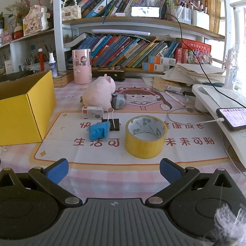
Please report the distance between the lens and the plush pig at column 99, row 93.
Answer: 36.0 cm
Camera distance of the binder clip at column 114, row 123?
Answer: 32.7 cm
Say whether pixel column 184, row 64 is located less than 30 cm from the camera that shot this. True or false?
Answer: False
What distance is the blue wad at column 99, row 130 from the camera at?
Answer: 29.0 cm
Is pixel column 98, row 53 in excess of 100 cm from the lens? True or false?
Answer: False
